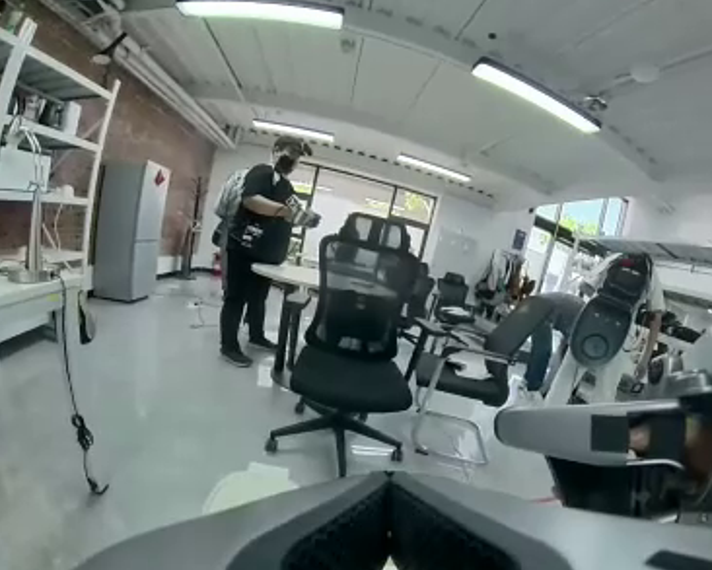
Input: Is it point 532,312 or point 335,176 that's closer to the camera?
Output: point 532,312
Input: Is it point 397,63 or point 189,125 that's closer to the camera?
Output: point 397,63
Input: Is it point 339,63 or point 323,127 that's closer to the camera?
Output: point 339,63
